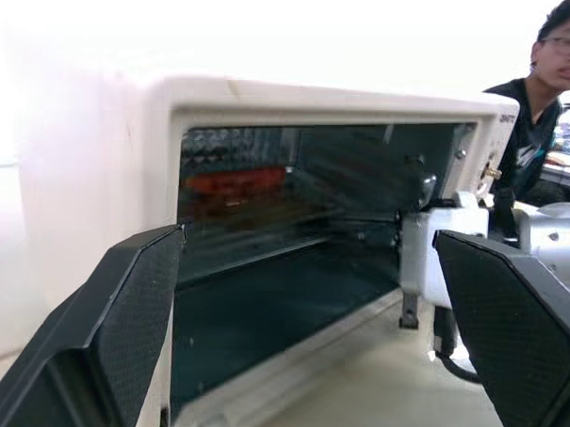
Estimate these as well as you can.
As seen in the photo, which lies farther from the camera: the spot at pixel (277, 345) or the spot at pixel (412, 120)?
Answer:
the spot at pixel (277, 345)
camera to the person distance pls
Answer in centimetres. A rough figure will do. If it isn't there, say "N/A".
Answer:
roughly 96 centimetres
